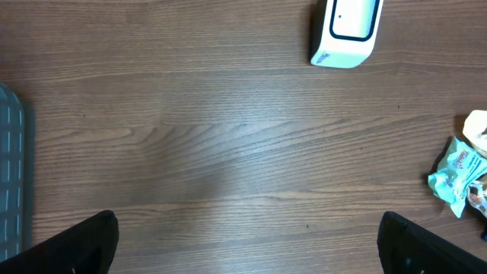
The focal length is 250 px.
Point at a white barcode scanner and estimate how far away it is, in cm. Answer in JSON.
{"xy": [345, 21], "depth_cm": 37.6}
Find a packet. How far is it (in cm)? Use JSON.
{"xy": [462, 167], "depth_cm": 42.4}
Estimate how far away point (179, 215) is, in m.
0.398
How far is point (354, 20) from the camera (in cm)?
37.7
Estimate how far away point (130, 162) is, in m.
0.394
